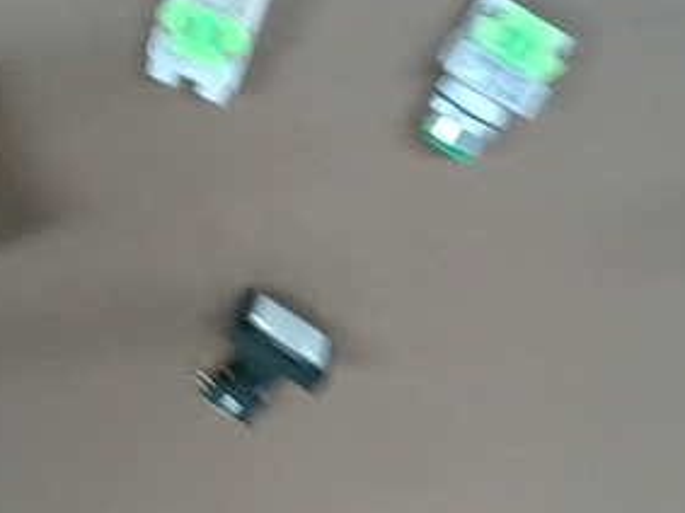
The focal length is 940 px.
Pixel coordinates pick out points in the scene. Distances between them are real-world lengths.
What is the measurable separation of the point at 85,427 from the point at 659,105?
314 mm

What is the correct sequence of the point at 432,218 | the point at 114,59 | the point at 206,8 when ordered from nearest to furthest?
the point at 206,8, the point at 114,59, the point at 432,218

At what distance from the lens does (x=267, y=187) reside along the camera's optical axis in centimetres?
43.0

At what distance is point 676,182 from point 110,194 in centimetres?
25.5

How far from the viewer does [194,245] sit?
1.444 feet

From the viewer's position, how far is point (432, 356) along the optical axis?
1.523 feet

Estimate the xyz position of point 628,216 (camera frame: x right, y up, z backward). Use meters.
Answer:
(0.128, 0.017, -0.440)

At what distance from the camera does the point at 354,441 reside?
1.583 feet

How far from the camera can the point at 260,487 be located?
0.49 metres

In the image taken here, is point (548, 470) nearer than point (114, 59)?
No

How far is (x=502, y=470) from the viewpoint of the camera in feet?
1.61

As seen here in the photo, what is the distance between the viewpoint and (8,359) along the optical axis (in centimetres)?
46.0

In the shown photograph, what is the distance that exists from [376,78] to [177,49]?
0.09m

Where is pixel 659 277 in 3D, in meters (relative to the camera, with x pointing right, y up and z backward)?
(0.147, -0.010, -0.451)

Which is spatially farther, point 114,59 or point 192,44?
point 114,59

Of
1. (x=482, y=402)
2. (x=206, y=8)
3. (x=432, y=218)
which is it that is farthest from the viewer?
(x=482, y=402)

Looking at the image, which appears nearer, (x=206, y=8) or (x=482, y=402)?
(x=206, y=8)

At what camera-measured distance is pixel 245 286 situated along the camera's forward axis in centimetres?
44.9

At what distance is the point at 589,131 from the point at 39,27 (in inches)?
9.52

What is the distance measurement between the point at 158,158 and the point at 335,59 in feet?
0.29

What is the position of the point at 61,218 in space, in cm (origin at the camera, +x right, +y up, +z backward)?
(-13.2, 1.8, -43.3)

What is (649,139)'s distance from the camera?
42.7cm

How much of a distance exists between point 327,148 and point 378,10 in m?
0.06
